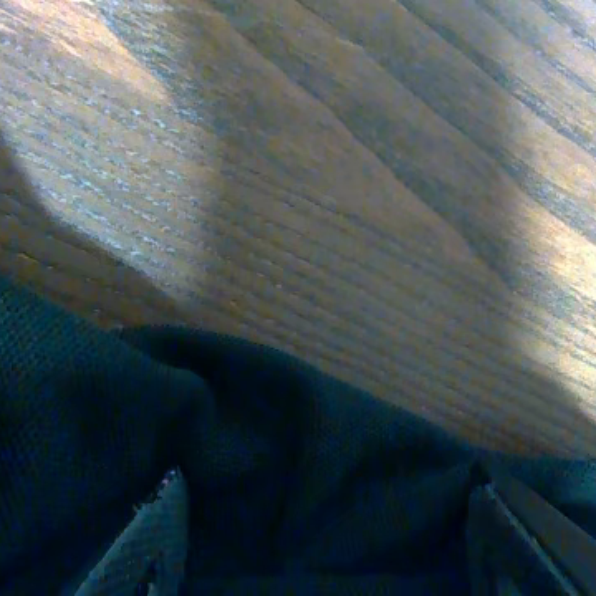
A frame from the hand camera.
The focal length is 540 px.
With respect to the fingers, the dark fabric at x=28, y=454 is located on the left.
